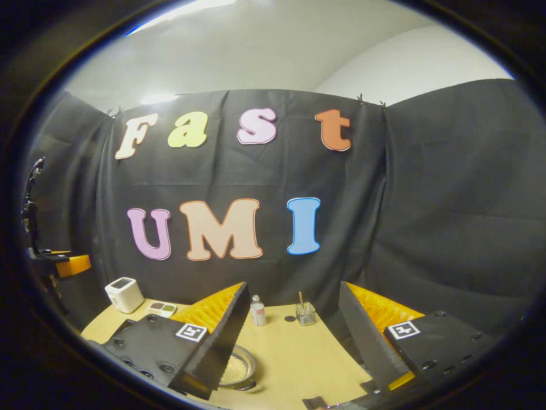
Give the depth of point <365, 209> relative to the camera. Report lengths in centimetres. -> 95.6
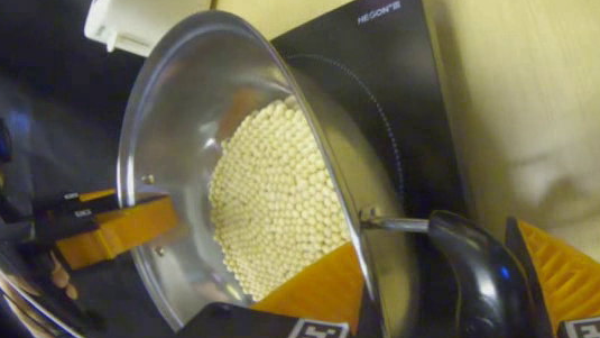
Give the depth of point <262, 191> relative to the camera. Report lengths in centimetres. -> 26.5
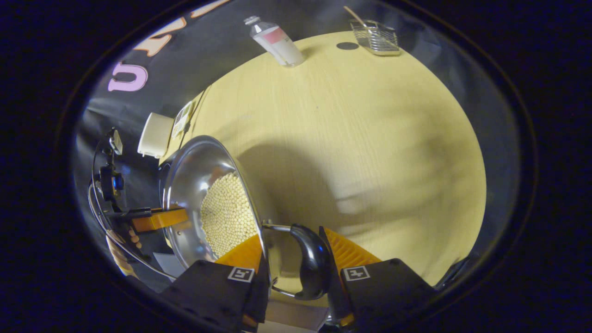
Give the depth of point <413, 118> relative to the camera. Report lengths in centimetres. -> 16.3
